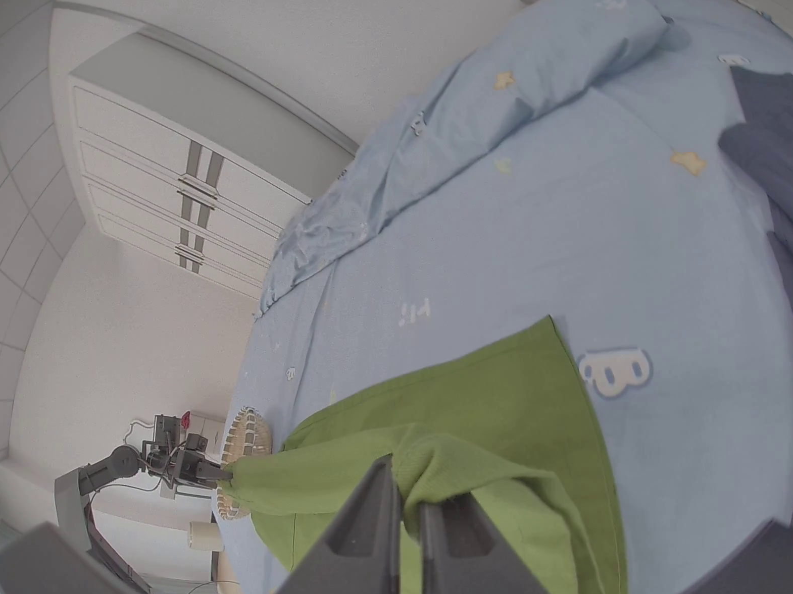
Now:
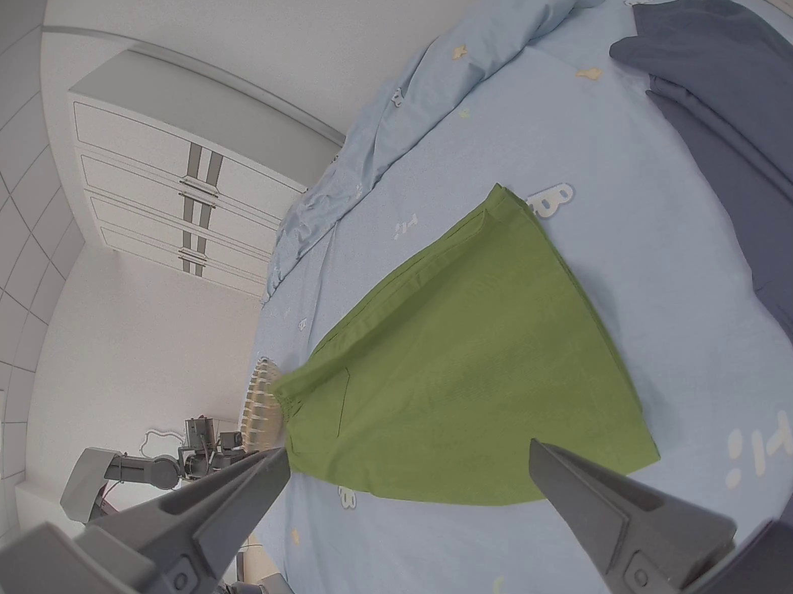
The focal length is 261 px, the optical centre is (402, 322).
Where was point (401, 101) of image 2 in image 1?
[423, 129]
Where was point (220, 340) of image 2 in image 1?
[213, 338]
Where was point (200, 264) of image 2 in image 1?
[197, 262]
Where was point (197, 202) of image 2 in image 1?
[196, 202]
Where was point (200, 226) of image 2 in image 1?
[198, 225]
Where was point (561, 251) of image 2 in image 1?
[613, 458]
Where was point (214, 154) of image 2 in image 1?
[215, 154]
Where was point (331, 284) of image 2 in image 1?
[323, 342]
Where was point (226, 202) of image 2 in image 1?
[225, 205]
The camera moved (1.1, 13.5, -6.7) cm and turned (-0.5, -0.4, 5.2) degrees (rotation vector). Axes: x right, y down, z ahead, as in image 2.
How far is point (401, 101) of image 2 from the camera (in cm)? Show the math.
Match in image 1: (423, 129)
Lens distortion: too large to triangulate
Depth by eye ≈ 47.2 cm
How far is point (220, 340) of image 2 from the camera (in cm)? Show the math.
Match in image 1: (213, 338)
Lens distortion: too large to triangulate
Depth by eye ≈ 247.0 cm
